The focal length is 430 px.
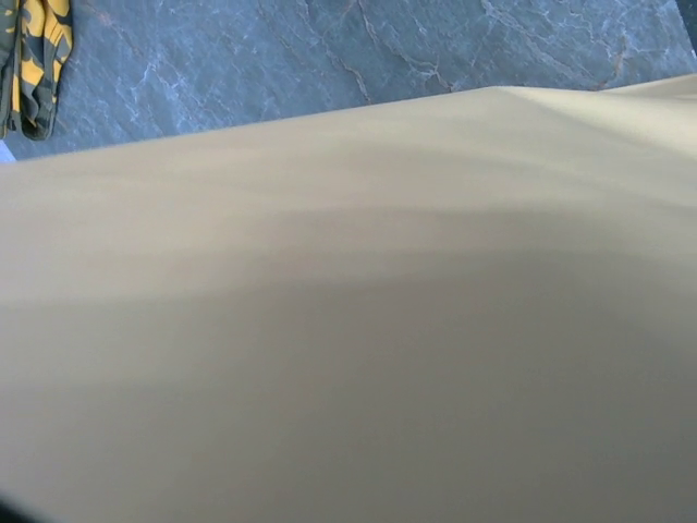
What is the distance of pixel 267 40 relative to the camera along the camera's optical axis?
31.6 centimetres

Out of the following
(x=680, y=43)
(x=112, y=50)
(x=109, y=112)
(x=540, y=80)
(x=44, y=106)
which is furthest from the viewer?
(x=44, y=106)

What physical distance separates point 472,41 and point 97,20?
35.8 centimetres

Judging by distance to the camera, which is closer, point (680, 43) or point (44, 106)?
point (680, 43)

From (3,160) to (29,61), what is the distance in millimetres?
211

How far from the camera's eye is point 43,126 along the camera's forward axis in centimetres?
51.9

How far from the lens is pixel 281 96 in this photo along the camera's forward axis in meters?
0.331

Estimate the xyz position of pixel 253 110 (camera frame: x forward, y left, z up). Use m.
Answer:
(0.351, 0.084, 0.126)

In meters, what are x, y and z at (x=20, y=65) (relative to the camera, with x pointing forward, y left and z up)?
(0.468, 0.370, 0.218)

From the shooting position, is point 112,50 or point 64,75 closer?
point 112,50

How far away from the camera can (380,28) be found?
27.1 centimetres

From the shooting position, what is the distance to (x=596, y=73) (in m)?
0.225

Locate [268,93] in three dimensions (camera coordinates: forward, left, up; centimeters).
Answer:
(33.6, 6.8, 13.4)

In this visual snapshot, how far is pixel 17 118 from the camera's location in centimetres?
49.6

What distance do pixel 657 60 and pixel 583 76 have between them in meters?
0.033

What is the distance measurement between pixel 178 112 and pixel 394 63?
0.225m

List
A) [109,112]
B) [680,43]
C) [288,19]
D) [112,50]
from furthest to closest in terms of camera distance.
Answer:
[109,112]
[112,50]
[288,19]
[680,43]

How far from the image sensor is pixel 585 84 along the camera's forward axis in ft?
0.755

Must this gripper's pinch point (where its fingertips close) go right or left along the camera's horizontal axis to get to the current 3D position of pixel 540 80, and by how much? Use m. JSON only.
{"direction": "right", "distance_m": 0.107}

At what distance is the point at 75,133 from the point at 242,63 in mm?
286

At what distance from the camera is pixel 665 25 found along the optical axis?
0.669ft

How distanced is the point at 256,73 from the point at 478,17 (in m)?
0.175

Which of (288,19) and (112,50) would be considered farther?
(112,50)

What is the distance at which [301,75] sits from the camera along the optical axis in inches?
12.38

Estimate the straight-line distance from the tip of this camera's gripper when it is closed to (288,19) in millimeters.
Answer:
248

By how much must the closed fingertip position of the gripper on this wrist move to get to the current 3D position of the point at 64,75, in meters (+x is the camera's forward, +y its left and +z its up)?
(0.309, 0.313, 0.222)
